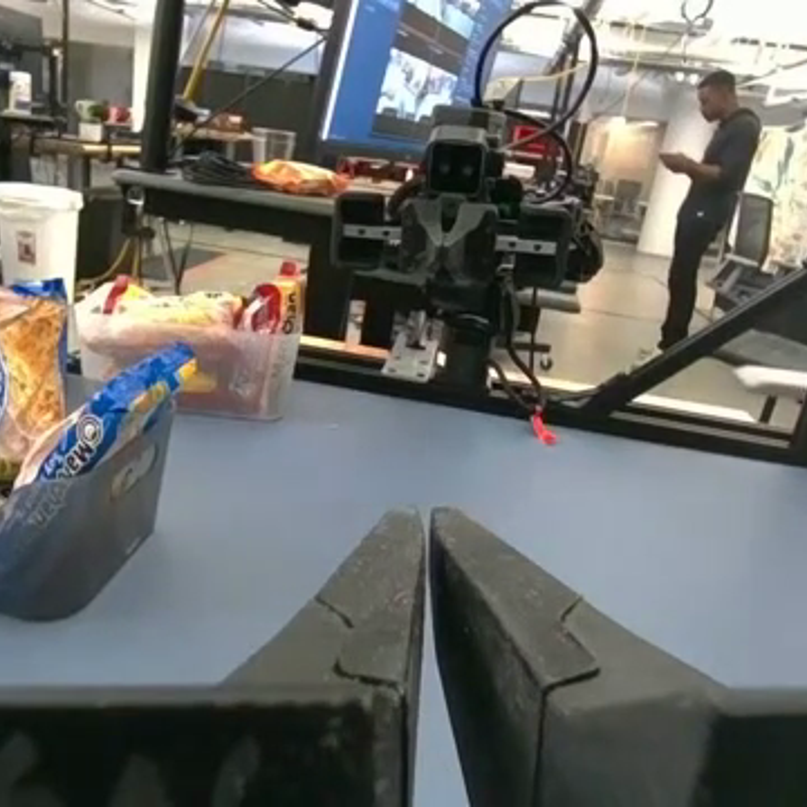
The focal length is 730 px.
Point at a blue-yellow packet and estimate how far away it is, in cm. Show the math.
Pixel: (133, 400)
Edge pixels: (90, 399), (125, 443)
Apparent size = sqrt((125 - 90)**2 + (443 - 399)**2) = 56 px
Real size ~ 2.7 cm
Distance from the camera = focal length * real size / apparent size = 730 * 2.7 / 56 = 35.2 cm
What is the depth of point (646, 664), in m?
0.06
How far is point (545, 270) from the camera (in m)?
0.57
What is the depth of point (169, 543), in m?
0.44
